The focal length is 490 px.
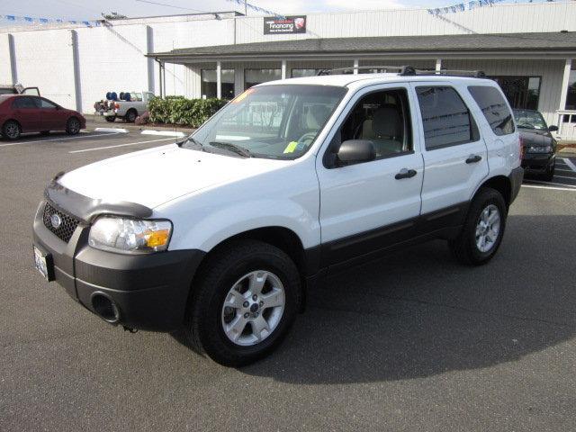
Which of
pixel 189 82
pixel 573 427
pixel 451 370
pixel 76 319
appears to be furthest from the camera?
pixel 189 82

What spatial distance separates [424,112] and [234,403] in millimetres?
2846

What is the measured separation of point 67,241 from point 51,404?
3.14 ft

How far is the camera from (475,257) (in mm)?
5016

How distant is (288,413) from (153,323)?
3.01 ft

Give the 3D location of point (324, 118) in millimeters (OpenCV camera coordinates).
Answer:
(271, -727, 3641)

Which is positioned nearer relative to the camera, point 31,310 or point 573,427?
point 573,427

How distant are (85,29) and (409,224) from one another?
1318 inches

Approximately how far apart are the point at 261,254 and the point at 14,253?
3449 mm

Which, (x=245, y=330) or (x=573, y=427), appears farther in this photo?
(x=245, y=330)

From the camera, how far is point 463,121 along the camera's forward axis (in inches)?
185

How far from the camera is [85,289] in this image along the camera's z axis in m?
2.80

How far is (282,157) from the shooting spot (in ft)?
11.3

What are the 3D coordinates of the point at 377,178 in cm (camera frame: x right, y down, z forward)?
(69, -29, 375)

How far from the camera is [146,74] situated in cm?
2984

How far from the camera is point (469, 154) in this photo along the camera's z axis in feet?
15.2

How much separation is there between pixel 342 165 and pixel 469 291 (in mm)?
1929

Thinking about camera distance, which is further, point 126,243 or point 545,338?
point 545,338

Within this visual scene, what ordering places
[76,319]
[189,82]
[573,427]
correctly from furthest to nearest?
[189,82] > [76,319] > [573,427]

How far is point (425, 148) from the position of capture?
4.19 m

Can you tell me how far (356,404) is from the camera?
2832 mm

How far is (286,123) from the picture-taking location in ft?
12.8

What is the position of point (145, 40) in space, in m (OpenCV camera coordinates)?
(-8.67, -10.69, 29.72)
